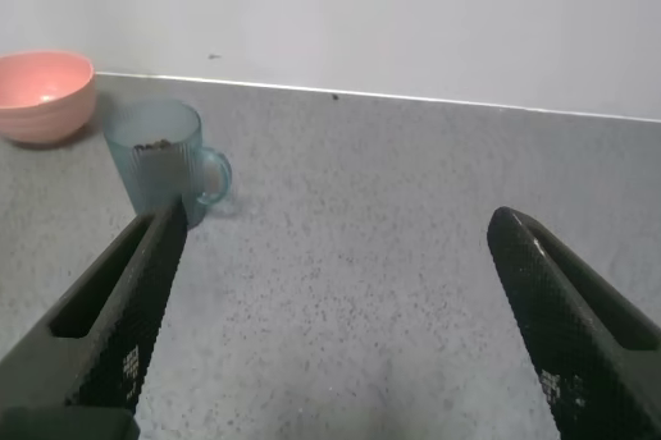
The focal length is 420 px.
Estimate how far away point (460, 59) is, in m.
0.61
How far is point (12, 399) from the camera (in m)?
0.06
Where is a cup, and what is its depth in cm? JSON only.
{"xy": [158, 156], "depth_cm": 35.0}
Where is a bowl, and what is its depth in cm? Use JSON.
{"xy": [24, 94], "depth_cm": 54.0}
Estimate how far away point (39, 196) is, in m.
0.46
